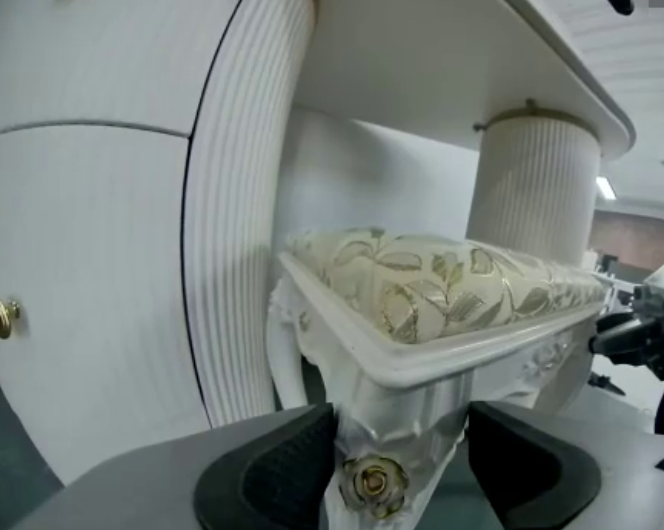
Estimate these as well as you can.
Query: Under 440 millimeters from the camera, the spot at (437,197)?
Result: nope
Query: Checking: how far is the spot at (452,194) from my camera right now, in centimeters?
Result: about 64.9 centimeters
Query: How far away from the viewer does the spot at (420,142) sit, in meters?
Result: about 0.597 meters
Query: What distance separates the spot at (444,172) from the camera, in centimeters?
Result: about 63.2 centimeters
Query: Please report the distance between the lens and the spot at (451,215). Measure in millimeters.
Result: about 664 millimeters
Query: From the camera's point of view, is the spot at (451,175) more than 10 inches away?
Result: yep
